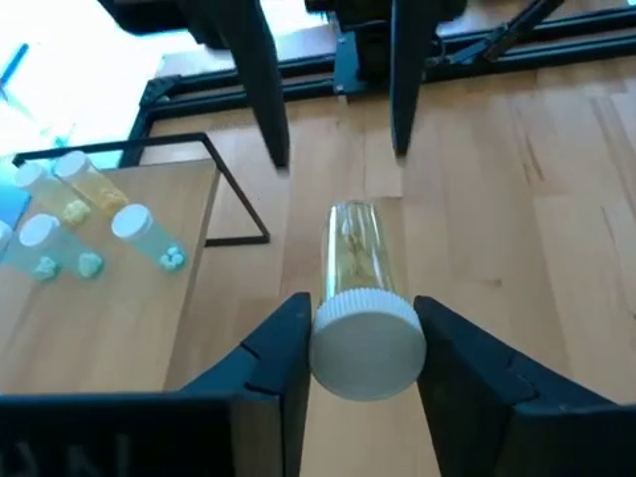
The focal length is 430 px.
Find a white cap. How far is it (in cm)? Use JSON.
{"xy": [369, 342], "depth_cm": 9.3}
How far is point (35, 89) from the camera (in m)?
2.387
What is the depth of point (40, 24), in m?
2.745
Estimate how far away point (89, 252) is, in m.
0.355
